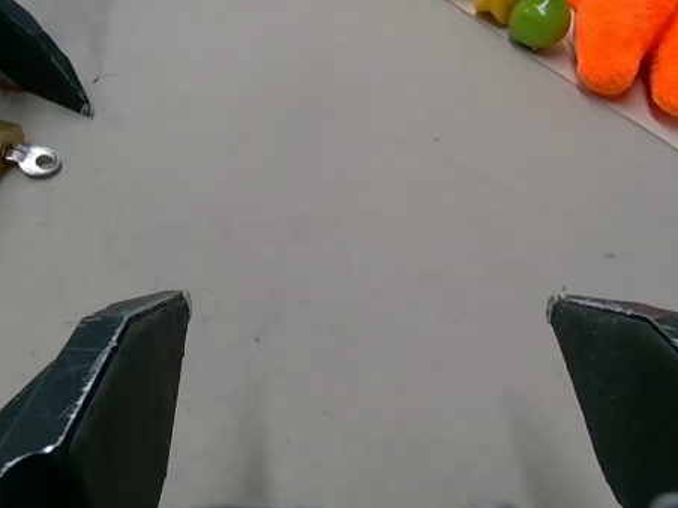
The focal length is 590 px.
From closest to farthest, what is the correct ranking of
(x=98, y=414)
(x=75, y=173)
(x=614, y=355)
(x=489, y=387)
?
(x=98, y=414) < (x=614, y=355) < (x=489, y=387) < (x=75, y=173)

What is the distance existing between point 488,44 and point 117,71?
18.2 centimetres

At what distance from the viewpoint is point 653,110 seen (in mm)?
287

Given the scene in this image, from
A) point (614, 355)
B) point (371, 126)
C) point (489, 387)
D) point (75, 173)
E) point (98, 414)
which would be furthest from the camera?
point (371, 126)

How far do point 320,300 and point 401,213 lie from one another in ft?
0.170

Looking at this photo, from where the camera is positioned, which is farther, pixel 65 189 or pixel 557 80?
pixel 557 80

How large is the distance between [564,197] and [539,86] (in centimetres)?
7.7

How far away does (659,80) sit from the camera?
0.278 metres

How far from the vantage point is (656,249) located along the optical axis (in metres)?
0.228

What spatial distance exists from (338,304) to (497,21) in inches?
8.40

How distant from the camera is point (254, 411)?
0.530ft

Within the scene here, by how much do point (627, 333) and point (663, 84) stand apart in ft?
0.793

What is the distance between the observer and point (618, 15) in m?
0.281

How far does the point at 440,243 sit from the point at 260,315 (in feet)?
0.235

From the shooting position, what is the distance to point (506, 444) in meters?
0.165

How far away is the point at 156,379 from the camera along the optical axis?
83mm

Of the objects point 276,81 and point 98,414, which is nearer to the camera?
point 98,414

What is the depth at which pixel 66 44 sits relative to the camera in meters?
0.257

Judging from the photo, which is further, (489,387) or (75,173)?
(75,173)

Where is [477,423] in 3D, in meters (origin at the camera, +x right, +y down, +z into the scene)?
(0.040, 0.048, 0.169)

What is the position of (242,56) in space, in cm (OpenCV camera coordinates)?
(-4.3, -8.9, 27.0)

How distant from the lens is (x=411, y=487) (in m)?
0.154

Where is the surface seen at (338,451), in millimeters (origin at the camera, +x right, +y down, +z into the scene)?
(0, 53, 157)
